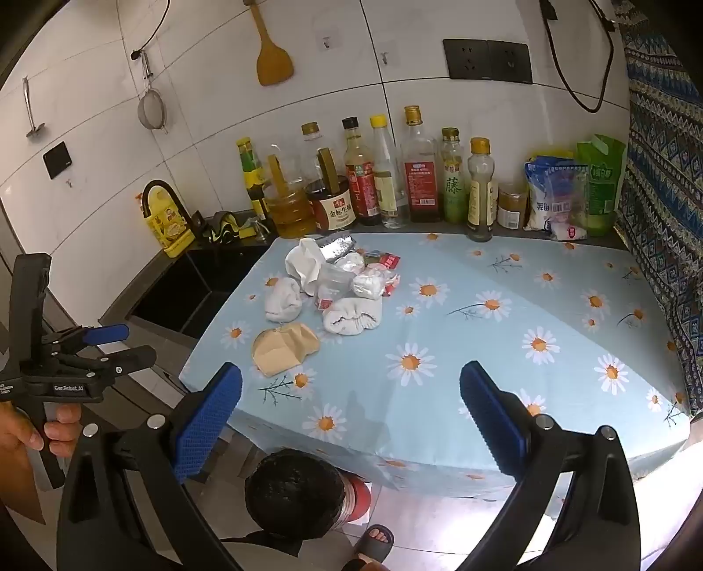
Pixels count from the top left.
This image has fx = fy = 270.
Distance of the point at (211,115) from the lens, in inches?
22.2 inches

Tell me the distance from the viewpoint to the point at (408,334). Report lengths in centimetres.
36.8 centimetres

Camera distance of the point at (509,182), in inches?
18.6 inches

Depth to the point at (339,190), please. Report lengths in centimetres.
54.9 centimetres

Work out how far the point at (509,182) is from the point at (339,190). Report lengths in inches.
14.8 inches

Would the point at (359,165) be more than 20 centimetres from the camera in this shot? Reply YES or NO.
YES

